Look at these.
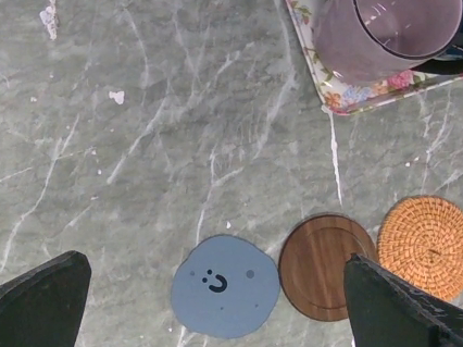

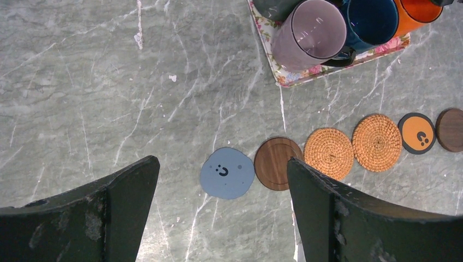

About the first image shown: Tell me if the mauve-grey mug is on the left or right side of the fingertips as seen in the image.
right
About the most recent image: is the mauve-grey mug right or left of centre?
right
